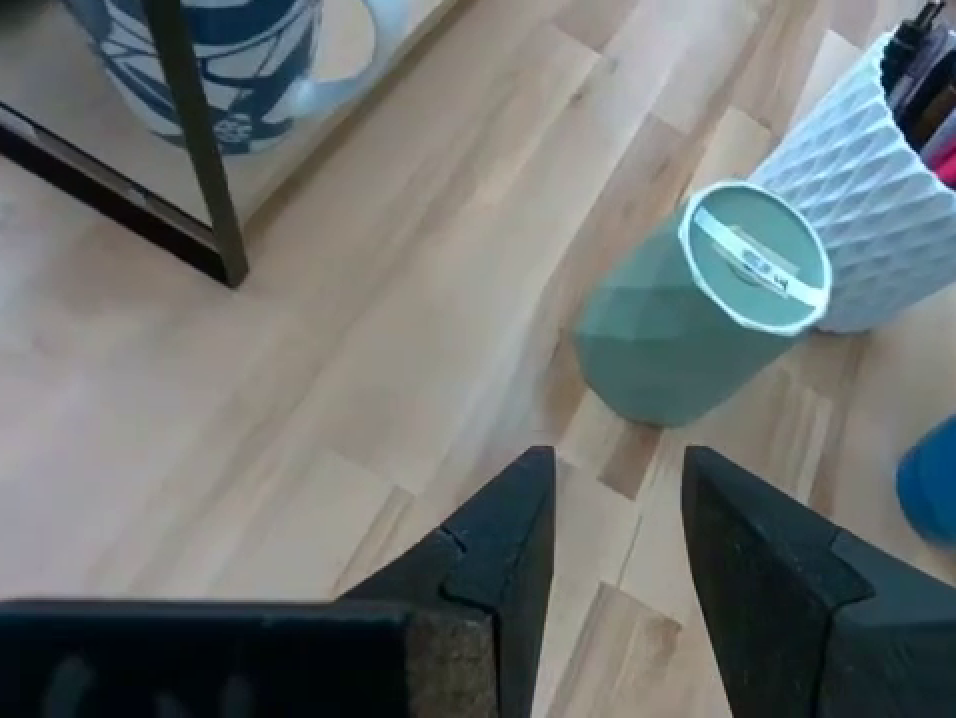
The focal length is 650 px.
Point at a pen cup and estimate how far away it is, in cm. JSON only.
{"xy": [909, 237], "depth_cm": 29.8}
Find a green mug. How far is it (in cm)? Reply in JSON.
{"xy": [713, 297], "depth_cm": 24.1}
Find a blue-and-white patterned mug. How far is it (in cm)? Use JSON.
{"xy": [255, 35], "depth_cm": 19.7}
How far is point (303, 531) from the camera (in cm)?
25.7
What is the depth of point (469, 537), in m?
0.072
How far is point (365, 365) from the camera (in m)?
0.290
